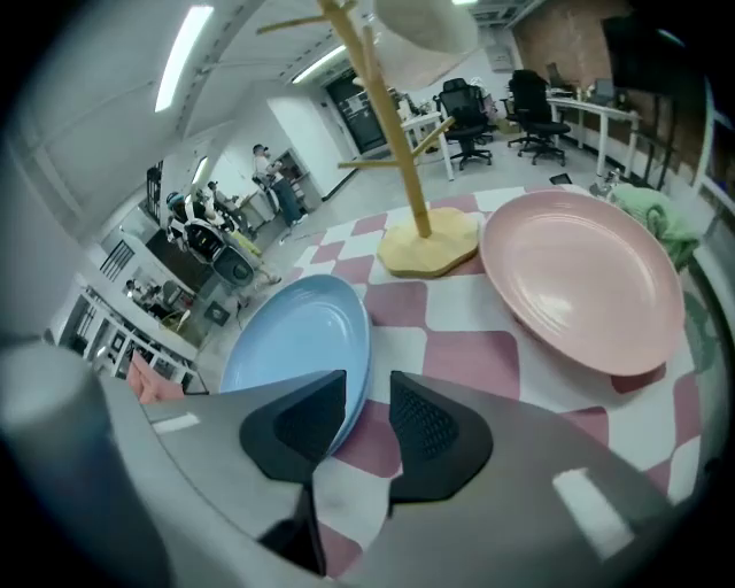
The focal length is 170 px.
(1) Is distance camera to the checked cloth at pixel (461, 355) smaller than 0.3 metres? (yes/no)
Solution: yes
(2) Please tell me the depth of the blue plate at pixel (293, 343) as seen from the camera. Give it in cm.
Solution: I'd say 23.4 centimetres.
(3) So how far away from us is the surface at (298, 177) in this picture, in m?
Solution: It's 3.108 metres away.
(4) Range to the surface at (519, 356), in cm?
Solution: 11.5 centimetres or so.
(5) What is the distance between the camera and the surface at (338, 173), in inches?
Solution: About 148.2 inches.
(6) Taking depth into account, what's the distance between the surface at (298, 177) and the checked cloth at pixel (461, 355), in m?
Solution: They're about 4.096 metres apart.
